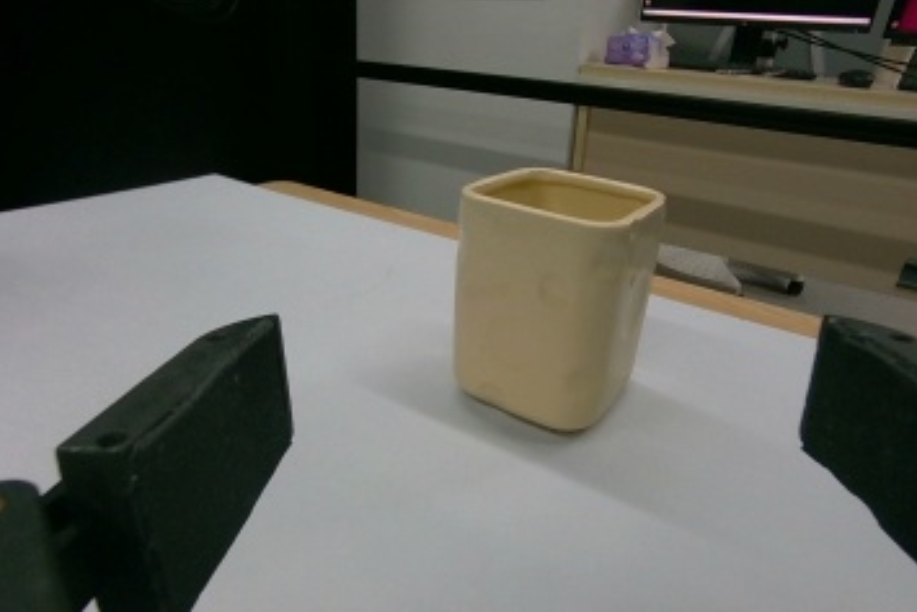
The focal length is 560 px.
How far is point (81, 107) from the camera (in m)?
1.099
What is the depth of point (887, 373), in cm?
7.6
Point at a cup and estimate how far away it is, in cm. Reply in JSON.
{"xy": [556, 300], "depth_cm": 23.6}
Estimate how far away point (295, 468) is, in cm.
23.7
